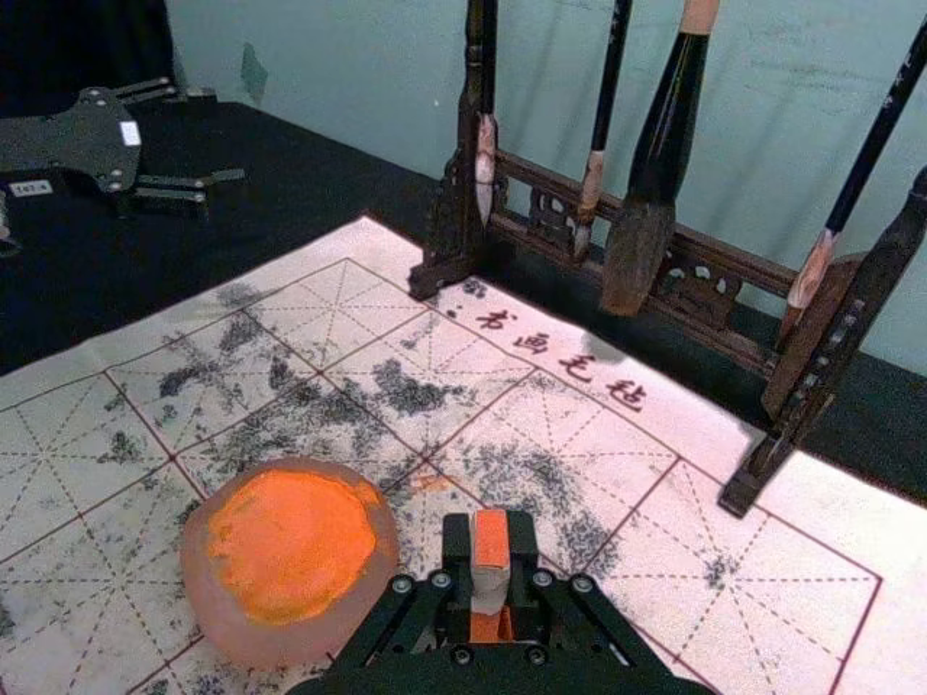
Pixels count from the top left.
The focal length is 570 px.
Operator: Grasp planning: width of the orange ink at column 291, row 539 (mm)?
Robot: 76 mm
